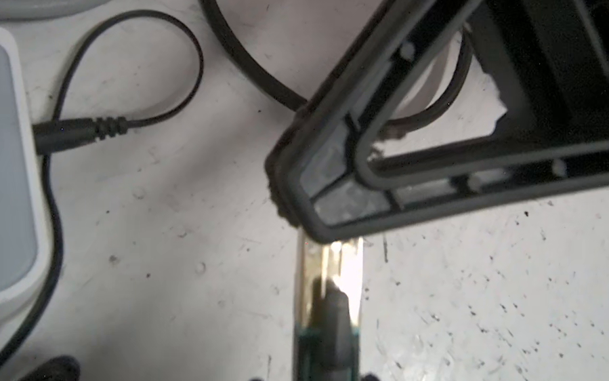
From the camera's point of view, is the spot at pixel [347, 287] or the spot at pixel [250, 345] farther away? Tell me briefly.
The spot at pixel [250, 345] lies farther out.

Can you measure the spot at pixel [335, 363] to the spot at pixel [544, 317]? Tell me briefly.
Straight line: 13.7 cm.

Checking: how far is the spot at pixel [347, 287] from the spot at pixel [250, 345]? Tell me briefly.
I get 6.6 cm.

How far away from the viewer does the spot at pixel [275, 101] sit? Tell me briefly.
17.5 cm, roughly.

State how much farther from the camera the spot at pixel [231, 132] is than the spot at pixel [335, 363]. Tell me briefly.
7.7 cm more distance.

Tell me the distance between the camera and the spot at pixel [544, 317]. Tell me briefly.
It's 18.8 cm away.

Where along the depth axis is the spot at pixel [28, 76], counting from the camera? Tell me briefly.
The camera is 14.4 cm from the spot at pixel [28, 76].

